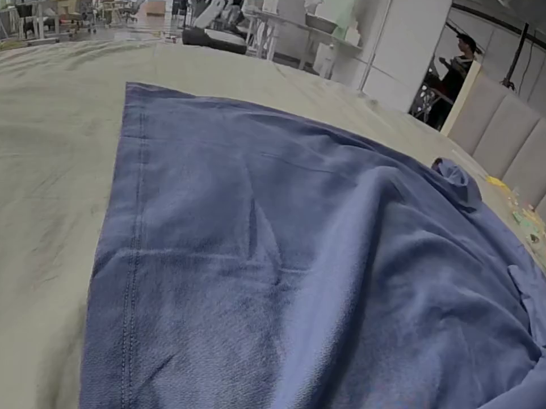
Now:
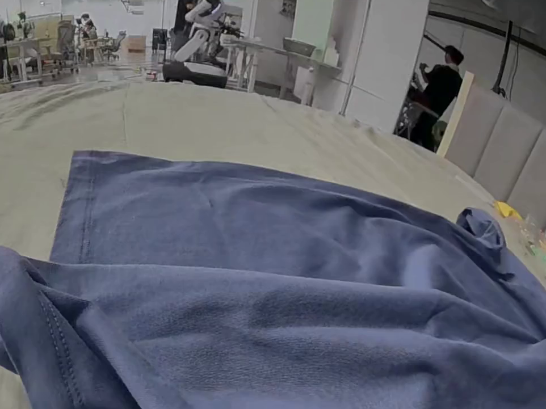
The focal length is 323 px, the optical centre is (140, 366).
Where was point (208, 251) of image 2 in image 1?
[221, 141]
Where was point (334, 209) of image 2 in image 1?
[312, 136]
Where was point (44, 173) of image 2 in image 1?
[102, 96]
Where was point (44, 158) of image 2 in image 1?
[98, 88]
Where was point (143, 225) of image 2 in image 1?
[178, 125]
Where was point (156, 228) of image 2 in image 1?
[187, 127]
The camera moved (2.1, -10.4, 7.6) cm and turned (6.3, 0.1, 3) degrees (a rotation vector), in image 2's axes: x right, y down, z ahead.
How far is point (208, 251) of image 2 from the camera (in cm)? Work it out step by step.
Match in image 1: (221, 141)
Lens distortion: too large to triangulate
Estimated depth ≈ 16.7 cm
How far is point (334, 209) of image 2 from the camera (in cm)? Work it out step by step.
Match in image 1: (312, 136)
Lens distortion: too large to triangulate
Estimated depth ≈ 19.7 cm
